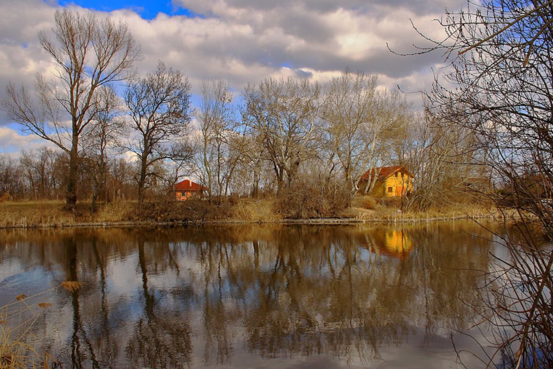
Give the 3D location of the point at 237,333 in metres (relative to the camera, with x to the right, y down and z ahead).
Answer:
(-0.68, 2.60, 6.24)

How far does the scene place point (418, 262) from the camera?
1164 cm

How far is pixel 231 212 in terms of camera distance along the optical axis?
28000 mm

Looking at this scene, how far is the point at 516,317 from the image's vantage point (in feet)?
22.9

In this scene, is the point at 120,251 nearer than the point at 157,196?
Yes

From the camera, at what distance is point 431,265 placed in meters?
11.1

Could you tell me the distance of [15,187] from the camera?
48750mm

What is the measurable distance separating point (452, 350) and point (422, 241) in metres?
11.8

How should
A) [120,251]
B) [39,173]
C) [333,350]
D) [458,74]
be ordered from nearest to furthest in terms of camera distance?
[458,74], [333,350], [120,251], [39,173]

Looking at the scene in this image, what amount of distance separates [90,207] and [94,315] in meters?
23.7

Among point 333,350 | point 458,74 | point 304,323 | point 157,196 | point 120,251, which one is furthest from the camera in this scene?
point 157,196

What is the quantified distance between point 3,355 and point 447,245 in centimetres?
1498

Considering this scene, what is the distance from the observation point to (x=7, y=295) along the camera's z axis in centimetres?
891

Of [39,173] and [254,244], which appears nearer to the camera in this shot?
[254,244]

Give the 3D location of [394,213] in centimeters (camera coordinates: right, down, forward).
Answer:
(919, 228, 2778)

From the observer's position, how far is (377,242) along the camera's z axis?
1652 cm

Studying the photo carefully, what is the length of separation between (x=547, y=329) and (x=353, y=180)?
27883 mm

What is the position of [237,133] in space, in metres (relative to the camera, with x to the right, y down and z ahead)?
(-3.32, -4.40, 30.58)

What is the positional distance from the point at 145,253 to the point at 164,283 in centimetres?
561

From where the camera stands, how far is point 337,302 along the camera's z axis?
7652 mm

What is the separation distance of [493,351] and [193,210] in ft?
79.8

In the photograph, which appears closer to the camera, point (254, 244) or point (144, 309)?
point (144, 309)

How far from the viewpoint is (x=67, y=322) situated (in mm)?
6887
